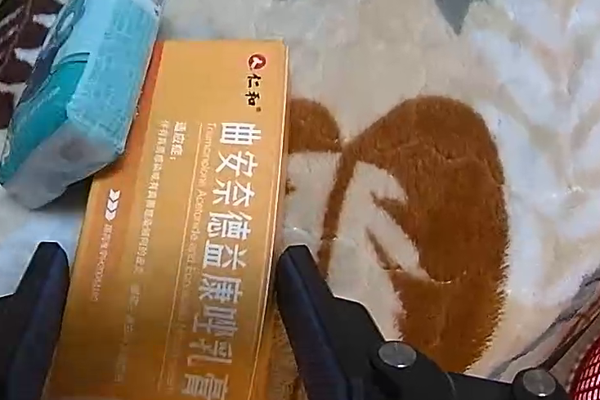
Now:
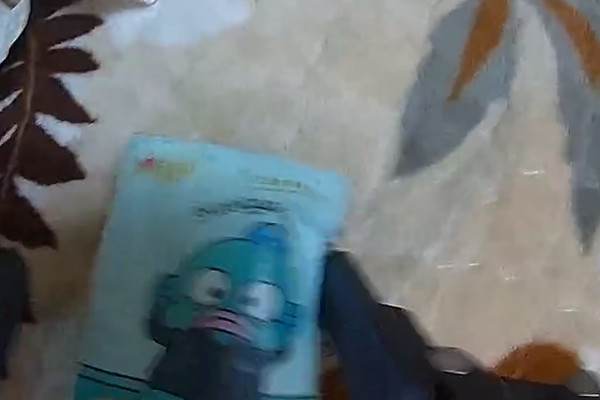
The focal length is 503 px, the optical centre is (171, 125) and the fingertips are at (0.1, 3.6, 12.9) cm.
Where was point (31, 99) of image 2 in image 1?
[29, 9]
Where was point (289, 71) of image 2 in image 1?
out of view
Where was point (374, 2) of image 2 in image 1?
out of view
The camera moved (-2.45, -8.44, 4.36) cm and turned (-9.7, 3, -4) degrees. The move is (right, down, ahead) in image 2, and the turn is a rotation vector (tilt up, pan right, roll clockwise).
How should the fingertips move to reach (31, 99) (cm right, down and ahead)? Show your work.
Match in image 1: (29, 9)
Lens distortion: small
With the camera's turn undone = (29, 9) rotated by (9.7, -3, 4) degrees = (3, -100)
Disparity in y = -100 − 99 = -199 px
Pixels from centre = -100 − 125 = -225 px
Depth = (focal length × move down − pixels from centre × move ahead) ÷ disparity = (503 × (-8.44) − (-225) × 4.36) ÷ (-199) = (-4245.32 − (-981)) ÷ (-199) = -3264.32 ÷ (-199) = 16.4 cm
Right of the camera = (x − centre x) × depth ÷ focal length = (31 − 171) × 16.4 ÷ 503 = -4.6 cm
Down from the camera = (y − centre y) × depth ÷ focal length = (99 − 125) × 16.4 ÷ 503 = -0.8 cm
From the fingertips = (right, down, depth) − fingertips = (-4.6, -0.8, 16.4) − (0.1, 3.6, 12.9) = (-4.7, -4.4, 3.5) cm
Between the fingers? no
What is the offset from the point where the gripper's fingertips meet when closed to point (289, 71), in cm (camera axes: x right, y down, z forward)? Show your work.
Match in image 1: out of view, so can't triangulate
Depth ≈ 14.3 cm
Right of the camera ≈ 3.5 cm
Down from the camera ≈ -1.6 cm
From the fingertips = (right, down, depth) − fingertips = (3.5, -1.6, 14.3) − (0.1, 3.6, 12.9) = (3.4, -5.2, 1.4) cm
Between the fingers? no
